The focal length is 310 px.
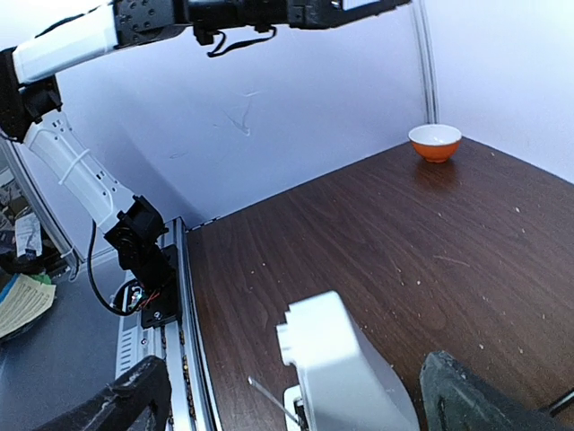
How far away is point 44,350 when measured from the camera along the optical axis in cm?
39.2

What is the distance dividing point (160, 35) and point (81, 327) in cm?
48.8

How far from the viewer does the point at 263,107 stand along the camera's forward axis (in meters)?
0.629

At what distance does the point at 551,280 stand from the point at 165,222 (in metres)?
0.738

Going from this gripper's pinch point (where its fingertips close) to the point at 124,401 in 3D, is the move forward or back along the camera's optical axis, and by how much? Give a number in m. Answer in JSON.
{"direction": "back", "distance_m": 0.029}

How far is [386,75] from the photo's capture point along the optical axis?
2.267ft

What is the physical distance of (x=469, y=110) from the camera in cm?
64.6

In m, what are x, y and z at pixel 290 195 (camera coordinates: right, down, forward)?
(-0.003, -0.038, 0.639)

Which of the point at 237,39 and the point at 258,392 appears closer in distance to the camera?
the point at 258,392

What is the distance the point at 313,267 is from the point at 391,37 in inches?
23.56

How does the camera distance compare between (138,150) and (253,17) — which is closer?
(253,17)

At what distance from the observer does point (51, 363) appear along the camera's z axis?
36.6 cm

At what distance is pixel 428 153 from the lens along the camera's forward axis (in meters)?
0.577

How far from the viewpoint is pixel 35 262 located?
57.3 cm

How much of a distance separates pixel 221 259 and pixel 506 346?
444mm

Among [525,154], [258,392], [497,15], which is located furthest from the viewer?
[525,154]

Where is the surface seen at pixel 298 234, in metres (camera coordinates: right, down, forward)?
(0.011, 0.036, 0.517)

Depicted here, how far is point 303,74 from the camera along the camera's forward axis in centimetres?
62.6

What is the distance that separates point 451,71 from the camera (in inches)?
25.29

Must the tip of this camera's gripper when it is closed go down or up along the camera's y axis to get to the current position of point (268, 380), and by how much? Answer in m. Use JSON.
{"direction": "down", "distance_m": 0.131}

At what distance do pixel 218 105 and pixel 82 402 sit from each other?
1.934 ft

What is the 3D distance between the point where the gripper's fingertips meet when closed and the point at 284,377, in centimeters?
24.7

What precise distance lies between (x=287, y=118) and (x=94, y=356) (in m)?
0.598

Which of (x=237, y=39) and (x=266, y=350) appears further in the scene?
(x=237, y=39)

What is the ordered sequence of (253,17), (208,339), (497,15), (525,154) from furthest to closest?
1. (525,154)
2. (497,15)
3. (208,339)
4. (253,17)

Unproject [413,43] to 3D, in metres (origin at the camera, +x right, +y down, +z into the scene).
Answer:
(0.322, -0.447, 0.673)

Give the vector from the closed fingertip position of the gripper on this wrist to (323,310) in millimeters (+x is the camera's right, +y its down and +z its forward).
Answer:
(13, -11, 41)
